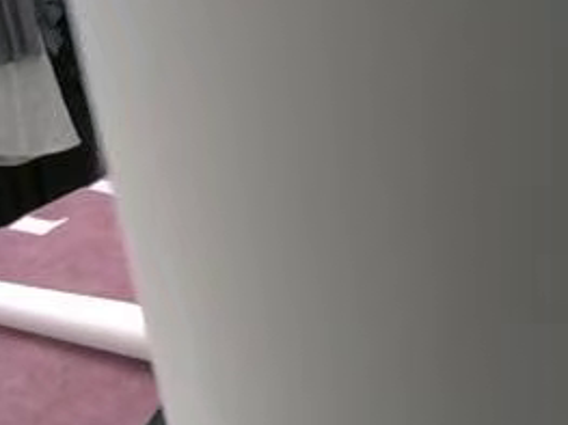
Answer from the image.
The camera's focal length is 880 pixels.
How much more distant from the viewpoint is point [55, 352] than point [525, 264]?
Options: 0.712 m | 0.497 m | 1.019 m | 1.459 m
0.497 m

Depth ordering question: point [68, 259] in front of point [78, 335] relative to the camera?
Options: No | Yes
No

what's the real distance point [234, 259] to point [68, 259]
Options: 1.137 m | 0.664 m | 0.388 m | 0.227 m
0.664 m

